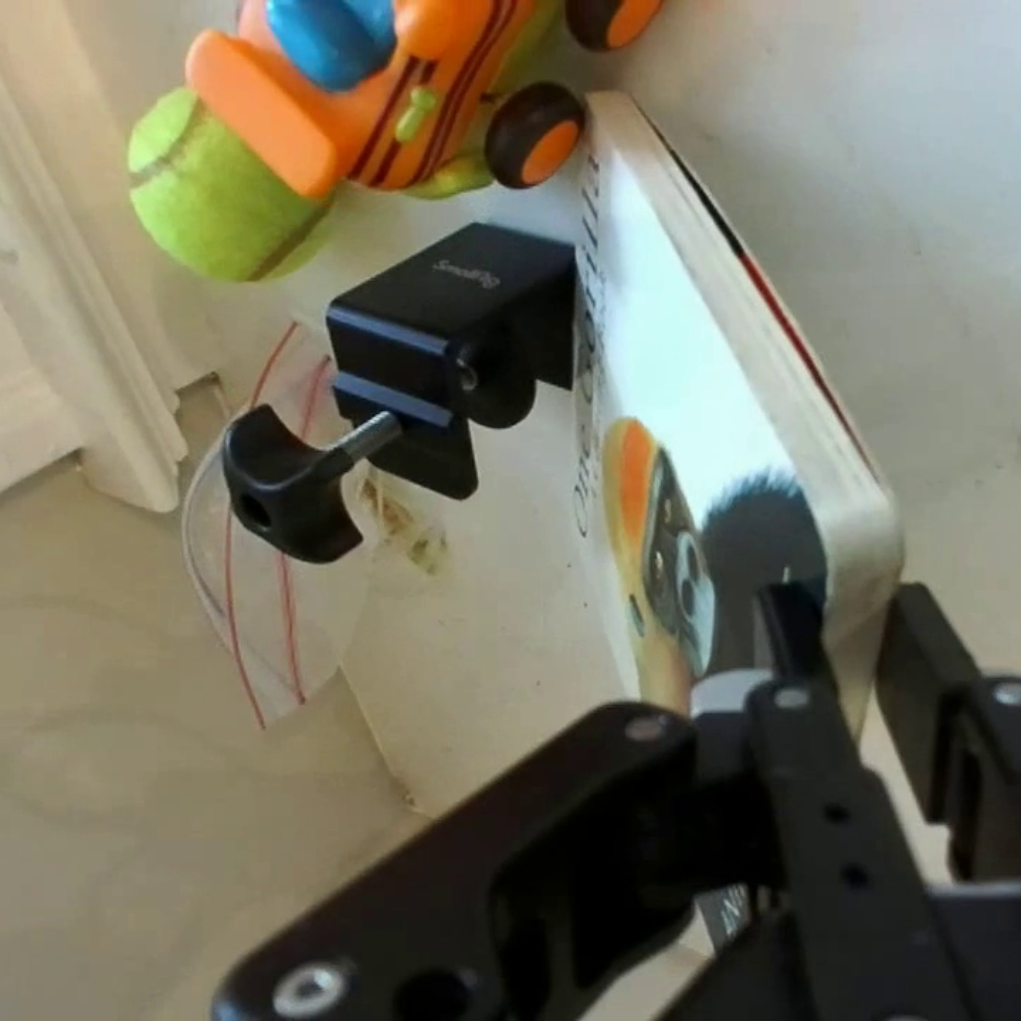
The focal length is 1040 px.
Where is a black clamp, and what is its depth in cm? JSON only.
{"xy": [451, 332], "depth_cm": 28.4}
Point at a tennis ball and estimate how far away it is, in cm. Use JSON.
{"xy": [219, 197], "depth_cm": 33.3}
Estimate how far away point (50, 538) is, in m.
0.476
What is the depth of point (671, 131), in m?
0.284
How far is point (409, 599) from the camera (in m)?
0.534
